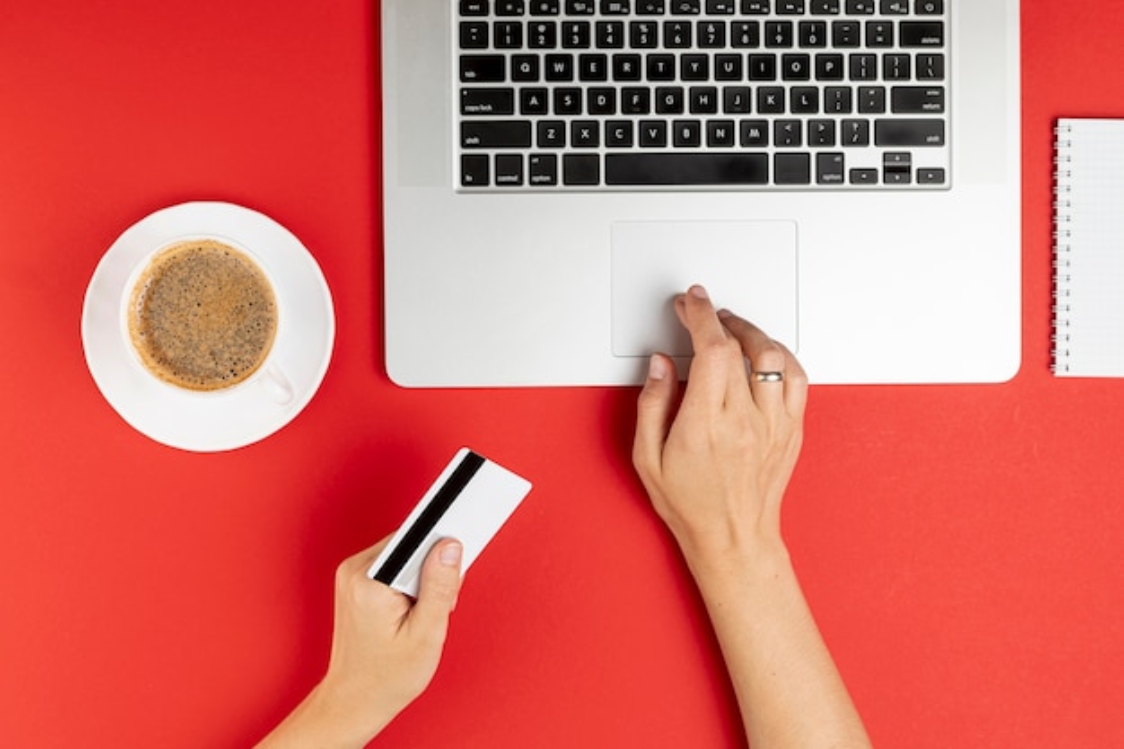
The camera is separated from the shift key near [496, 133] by 66.1 cm.
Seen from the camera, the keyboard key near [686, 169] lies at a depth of 66.8 cm.
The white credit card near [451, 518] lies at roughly 63.3 cm from the camera.
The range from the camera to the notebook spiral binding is 69.8 cm.
